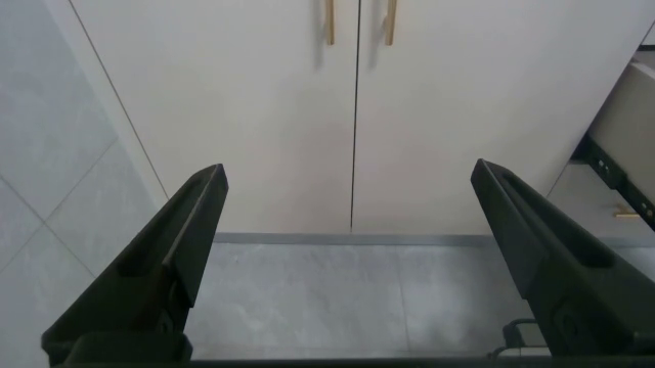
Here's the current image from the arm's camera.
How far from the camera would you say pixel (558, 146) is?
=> I'd estimate 57.7 cm.
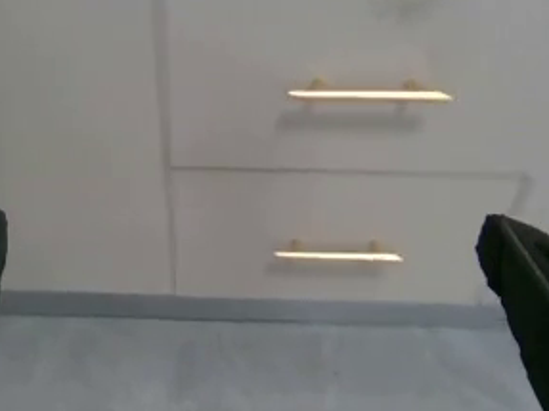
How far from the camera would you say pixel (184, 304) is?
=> I'd estimate 87.7 cm.
